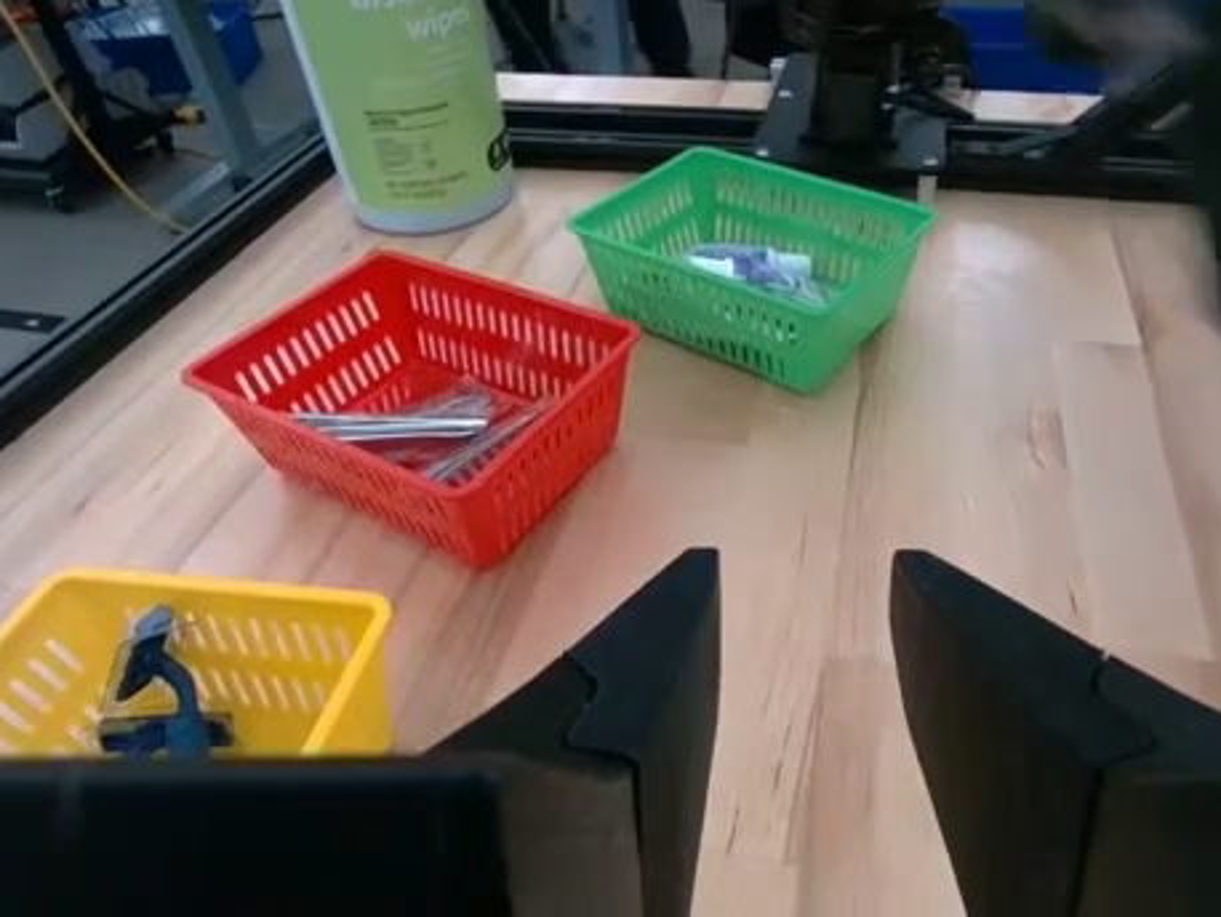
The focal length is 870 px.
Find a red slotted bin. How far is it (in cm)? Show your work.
Location: (409, 326)
Edge pixels: (280, 312), (589, 462)
Span in the image = √((589 − 280)² + (462 − 312)²) = 343 px
Real span ≈ 15.2 cm
Depth = focal length × real span / span in the image = 870 × 15.2 / 343 = 38.6 cm
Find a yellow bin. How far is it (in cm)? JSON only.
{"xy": [278, 649], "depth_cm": 26.6}
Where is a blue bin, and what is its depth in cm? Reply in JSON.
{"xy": [142, 51], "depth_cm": 267.4}
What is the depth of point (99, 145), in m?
2.495
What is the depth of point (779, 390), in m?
0.413
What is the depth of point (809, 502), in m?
0.357
